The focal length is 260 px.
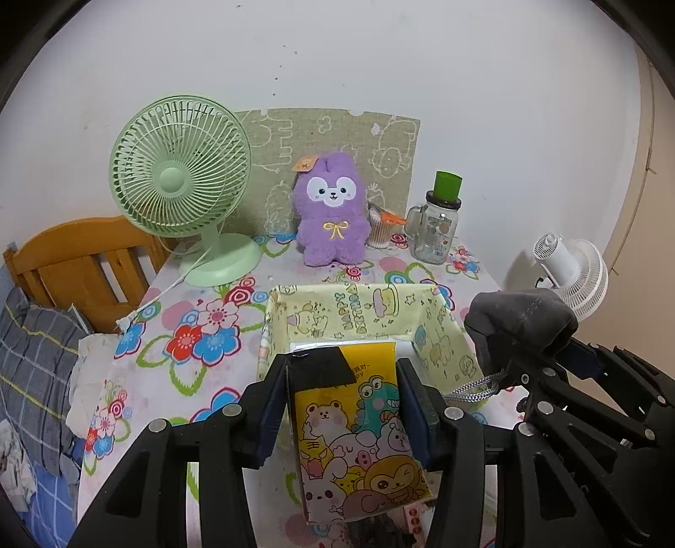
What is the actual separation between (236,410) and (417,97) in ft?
1.929

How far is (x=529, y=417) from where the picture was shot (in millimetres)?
65

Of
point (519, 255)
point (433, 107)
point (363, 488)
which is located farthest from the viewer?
point (519, 255)

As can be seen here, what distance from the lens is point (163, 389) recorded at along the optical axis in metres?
0.261

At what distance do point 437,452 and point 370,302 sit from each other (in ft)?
0.790

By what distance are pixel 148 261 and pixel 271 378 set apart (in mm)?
667

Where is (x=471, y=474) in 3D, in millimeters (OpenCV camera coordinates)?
(32, 44, 46)

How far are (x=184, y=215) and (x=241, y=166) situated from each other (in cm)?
10.3

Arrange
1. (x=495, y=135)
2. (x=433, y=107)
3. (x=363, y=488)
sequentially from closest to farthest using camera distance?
(x=363, y=488)
(x=433, y=107)
(x=495, y=135)

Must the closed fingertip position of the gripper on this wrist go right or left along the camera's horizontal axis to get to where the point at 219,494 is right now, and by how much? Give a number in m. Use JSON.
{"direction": "left", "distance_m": 0.027}

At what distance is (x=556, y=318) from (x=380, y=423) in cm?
10.0

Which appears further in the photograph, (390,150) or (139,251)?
(139,251)

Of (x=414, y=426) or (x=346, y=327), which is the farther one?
(x=346, y=327)

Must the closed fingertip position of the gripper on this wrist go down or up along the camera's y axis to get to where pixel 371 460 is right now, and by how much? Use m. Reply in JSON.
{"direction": "down", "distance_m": 0.027}

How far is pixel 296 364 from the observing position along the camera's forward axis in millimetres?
103

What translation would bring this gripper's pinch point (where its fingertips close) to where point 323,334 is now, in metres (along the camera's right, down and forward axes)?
(-0.021, 0.015, 0.188)

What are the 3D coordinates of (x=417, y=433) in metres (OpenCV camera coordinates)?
(0.026, 0.047, 0.076)

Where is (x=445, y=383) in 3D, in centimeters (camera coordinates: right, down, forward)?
(11.3, 9.6, 25.2)

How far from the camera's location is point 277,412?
0.289 ft

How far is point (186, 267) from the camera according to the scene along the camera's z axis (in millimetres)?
431

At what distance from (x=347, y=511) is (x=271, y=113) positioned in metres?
0.562

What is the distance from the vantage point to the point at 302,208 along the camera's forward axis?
457 millimetres

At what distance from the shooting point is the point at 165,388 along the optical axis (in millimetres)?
263

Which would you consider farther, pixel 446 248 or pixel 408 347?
pixel 446 248

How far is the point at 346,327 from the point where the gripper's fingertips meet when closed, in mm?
185

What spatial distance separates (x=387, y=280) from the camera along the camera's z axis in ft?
1.512

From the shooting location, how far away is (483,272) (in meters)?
0.512
